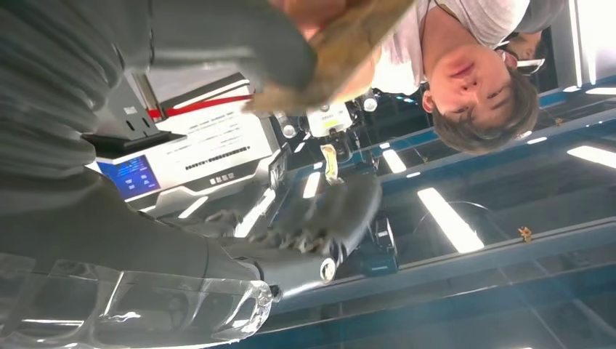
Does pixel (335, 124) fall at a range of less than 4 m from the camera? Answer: yes
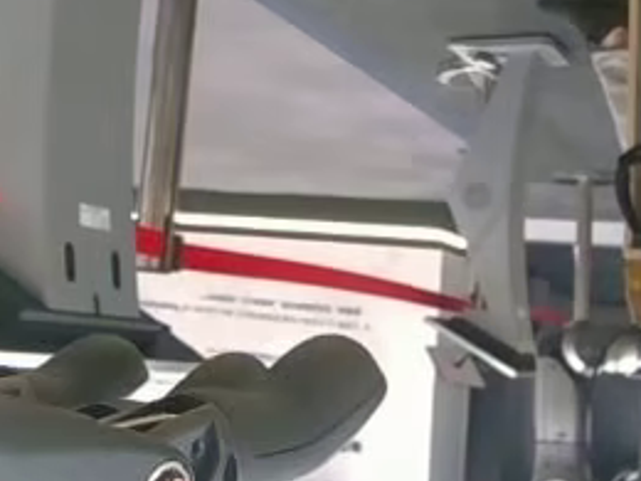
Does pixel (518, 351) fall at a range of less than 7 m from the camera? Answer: yes
